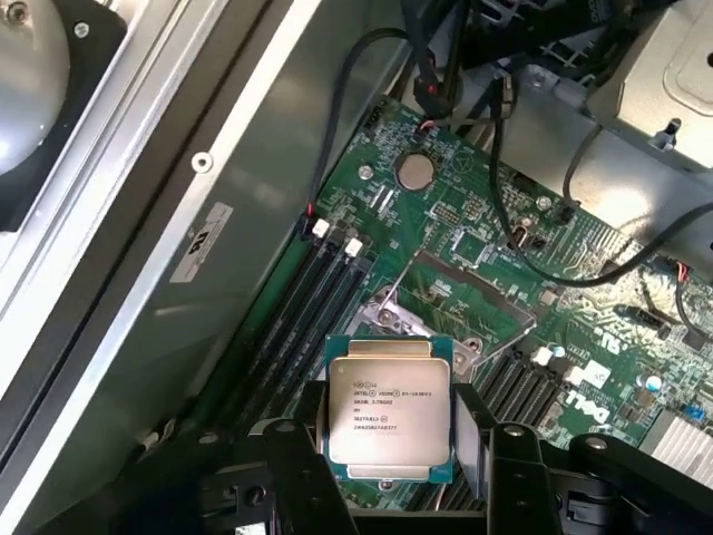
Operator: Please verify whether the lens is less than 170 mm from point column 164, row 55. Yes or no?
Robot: no
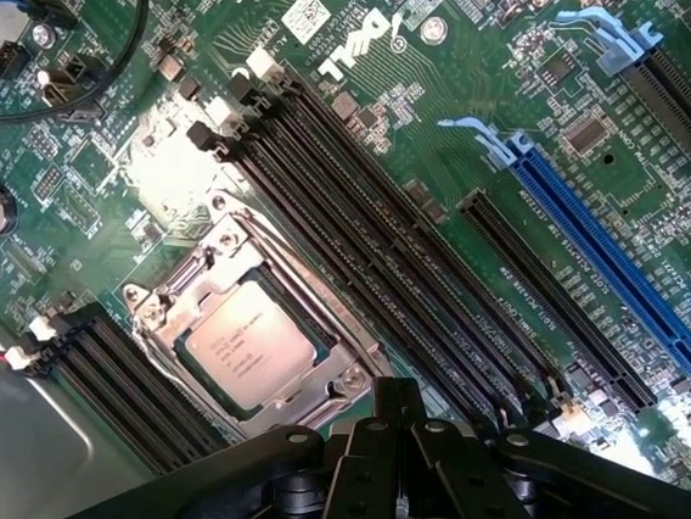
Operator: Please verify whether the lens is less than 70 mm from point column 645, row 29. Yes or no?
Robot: no
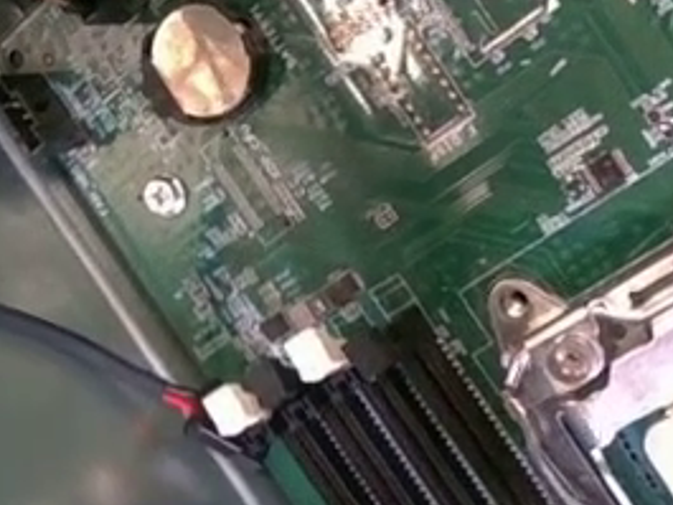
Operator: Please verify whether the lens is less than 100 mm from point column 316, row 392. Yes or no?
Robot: no
